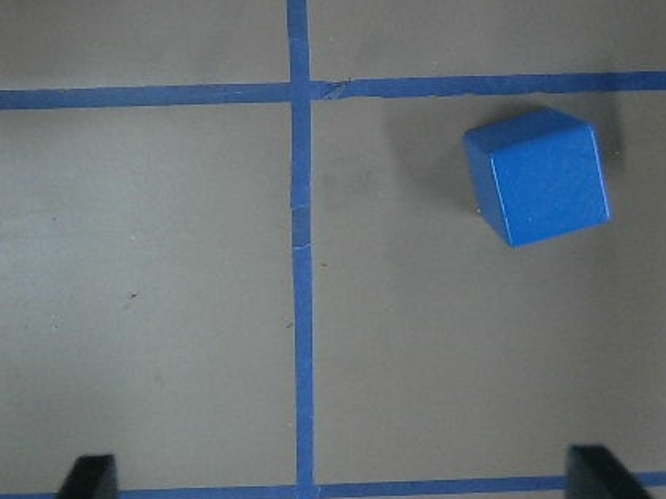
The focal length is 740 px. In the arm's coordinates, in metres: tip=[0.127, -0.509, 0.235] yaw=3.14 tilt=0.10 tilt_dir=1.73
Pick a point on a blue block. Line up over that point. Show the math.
Blue block: pixel (535, 162)
Spot straight below the gripper: (297, 218)
Error right in the image ≈ 0.106 m
Error up in the image ≈ 0.035 m
Image right, in the arm's axes = (cos(yaw), sin(yaw)) = (cos(3.14), sin(3.14)) = (-1.000, 0.002)
Image up, in the arm's axes = (-sin(yaw), cos(yaw)) = (-0.002, -1.000)
Move = error right × image right + error up × image up = 0.106 × (-1.000, 0.002) + 0.035 × (-0.002, -1.000) = (-0.106, -0.035) m
New position = tip + move = (0.127, -0.509) + (-0.106, -0.035) = (0.021, -0.544) m
Length of the move = √((-0.106)² + (-0.035)²) = 0.112 m
Already lined up (within 0.02 m)? 0.112 ≥ 0.02, so no
